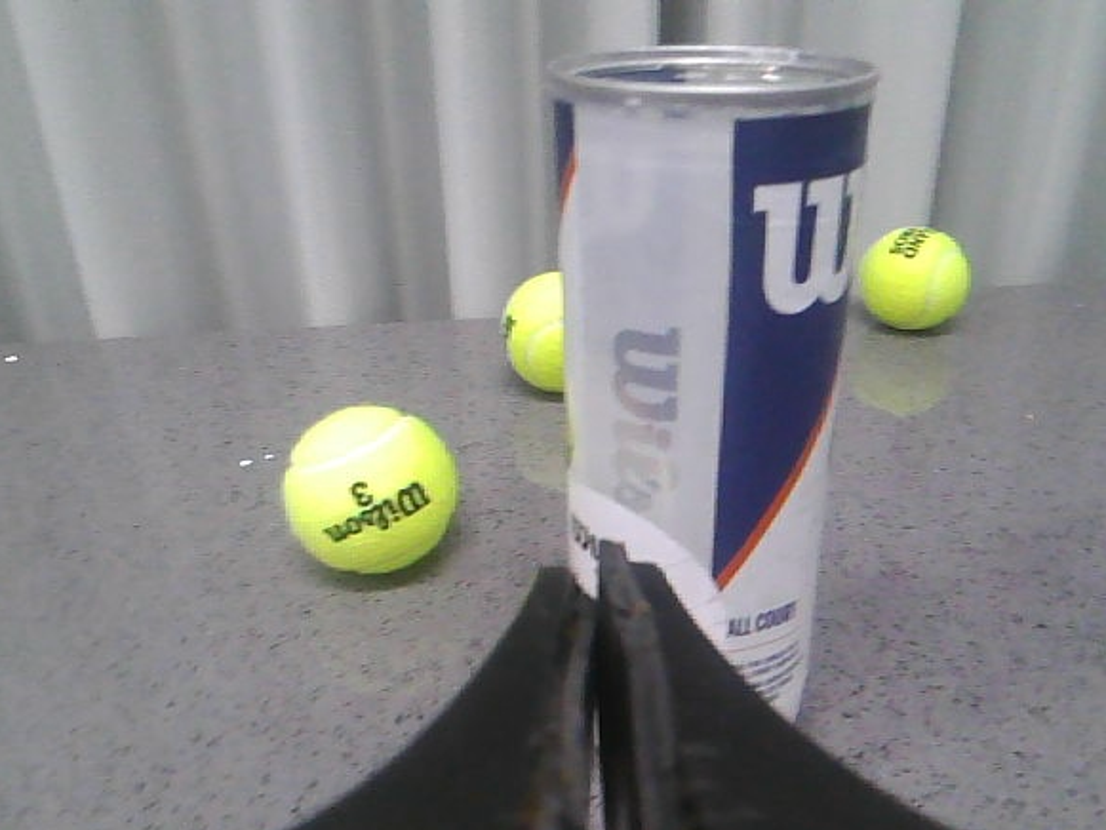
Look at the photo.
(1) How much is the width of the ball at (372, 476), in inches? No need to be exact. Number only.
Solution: 3
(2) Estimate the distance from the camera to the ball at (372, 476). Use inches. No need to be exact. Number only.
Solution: 14
